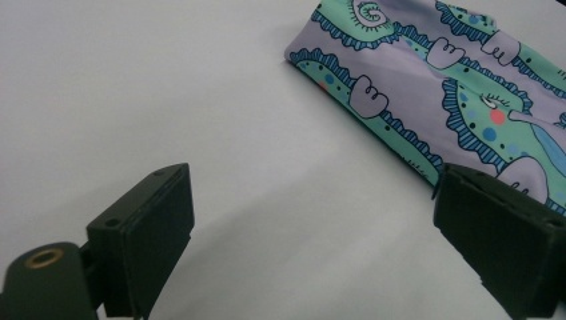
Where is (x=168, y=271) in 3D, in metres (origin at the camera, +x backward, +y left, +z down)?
(-0.078, 0.030, 0.030)

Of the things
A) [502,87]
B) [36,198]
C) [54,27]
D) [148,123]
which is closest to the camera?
[36,198]

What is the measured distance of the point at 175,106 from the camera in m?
0.156

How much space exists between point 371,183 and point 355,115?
0.041 metres

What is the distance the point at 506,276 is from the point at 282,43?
183 millimetres

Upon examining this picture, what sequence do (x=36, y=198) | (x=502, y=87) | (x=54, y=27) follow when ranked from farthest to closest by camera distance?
(x=502, y=87) → (x=54, y=27) → (x=36, y=198)

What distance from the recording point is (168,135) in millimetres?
145

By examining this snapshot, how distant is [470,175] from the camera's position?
82 millimetres

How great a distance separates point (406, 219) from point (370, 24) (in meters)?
0.110

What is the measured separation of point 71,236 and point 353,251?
117mm

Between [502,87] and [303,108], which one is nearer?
[303,108]

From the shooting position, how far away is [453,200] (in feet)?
0.278

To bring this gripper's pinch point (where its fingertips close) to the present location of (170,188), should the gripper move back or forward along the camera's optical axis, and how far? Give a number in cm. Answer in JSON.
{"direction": "back", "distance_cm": 3.3}

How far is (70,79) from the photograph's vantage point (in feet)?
0.494

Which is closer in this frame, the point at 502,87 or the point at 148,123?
the point at 148,123

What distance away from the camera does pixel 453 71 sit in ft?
0.704

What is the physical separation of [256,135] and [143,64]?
0.261 ft

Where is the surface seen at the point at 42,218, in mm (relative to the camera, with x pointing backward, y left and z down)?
(-113, 95, 23)

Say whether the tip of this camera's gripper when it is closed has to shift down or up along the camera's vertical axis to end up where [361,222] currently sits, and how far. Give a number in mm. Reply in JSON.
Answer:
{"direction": "down", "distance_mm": 24}

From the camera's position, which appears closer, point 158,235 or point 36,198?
point 158,235

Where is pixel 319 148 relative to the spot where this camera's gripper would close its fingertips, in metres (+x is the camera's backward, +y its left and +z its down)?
(-0.048, -0.010, -0.013)

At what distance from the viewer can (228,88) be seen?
0.171 meters

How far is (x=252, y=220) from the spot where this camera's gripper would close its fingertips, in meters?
0.037

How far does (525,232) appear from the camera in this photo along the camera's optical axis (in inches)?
2.47

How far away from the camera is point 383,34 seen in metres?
0.162

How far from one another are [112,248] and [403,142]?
0.466ft

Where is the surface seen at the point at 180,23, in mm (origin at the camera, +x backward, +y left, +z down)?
(-193, 68, -91)
